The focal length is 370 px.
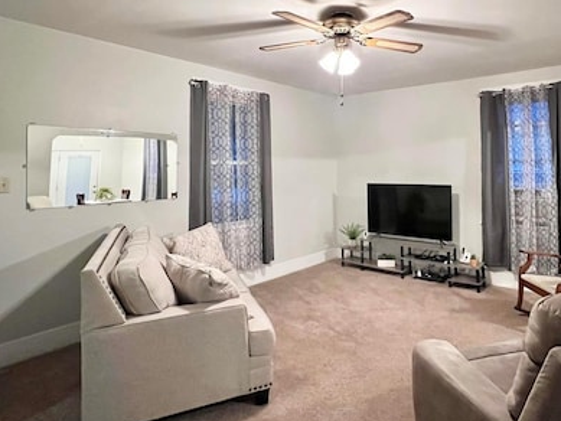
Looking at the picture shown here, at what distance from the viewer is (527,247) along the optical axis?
12.7 feet

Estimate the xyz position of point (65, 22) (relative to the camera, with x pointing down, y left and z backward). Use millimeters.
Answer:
(-1468, 1612, -2990)

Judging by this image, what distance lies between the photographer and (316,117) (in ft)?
17.8

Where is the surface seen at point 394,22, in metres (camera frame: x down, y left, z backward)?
(-1.15, -0.69, -2.03)

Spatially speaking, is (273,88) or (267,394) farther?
(273,88)

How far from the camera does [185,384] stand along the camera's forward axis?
2.31 meters

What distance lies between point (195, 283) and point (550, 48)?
3.60 meters

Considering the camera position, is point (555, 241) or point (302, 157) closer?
point (555, 241)

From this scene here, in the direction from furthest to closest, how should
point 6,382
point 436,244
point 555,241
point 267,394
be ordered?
point 436,244 > point 555,241 > point 6,382 > point 267,394

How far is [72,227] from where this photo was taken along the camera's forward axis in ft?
11.4

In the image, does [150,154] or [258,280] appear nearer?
[150,154]

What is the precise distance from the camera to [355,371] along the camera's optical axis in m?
2.71

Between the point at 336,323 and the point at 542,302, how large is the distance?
2476mm

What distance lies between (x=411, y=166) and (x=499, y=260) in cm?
164

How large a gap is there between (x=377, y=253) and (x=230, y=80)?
3142 mm

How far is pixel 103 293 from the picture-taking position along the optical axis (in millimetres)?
2142

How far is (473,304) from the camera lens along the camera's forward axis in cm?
366

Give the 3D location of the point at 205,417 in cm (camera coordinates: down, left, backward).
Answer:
(117, 39, -242)

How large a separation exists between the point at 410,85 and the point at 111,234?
3899 mm

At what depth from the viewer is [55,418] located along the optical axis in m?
2.58

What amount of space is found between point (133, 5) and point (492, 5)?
8.06 feet

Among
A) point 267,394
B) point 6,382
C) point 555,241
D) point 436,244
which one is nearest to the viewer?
point 267,394

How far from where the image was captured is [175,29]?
9.84 ft
